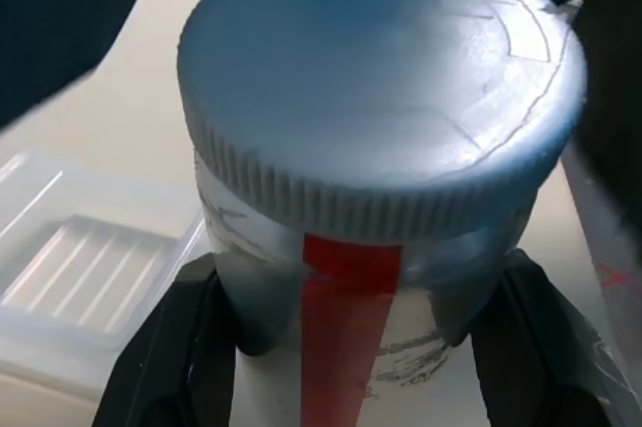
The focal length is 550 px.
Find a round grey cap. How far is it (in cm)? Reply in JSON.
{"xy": [384, 90], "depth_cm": 6.5}
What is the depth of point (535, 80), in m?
0.07
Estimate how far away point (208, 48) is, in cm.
6.9
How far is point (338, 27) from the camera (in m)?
0.07
